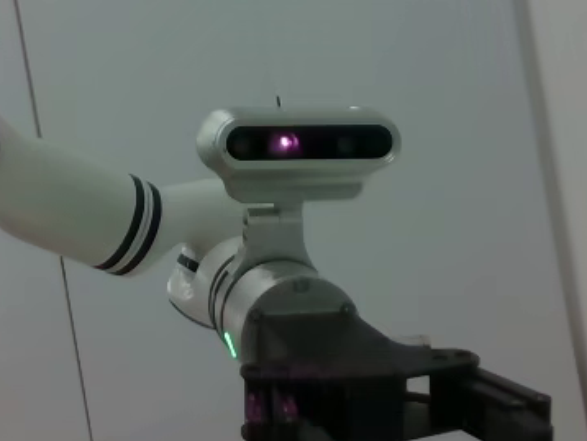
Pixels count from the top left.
est. distance point (517, 15) to point (499, 182) (meters) ... 0.25
point (9, 5) observed depth (meters) ... 1.48
depth of point (499, 182) (meters) ... 1.48
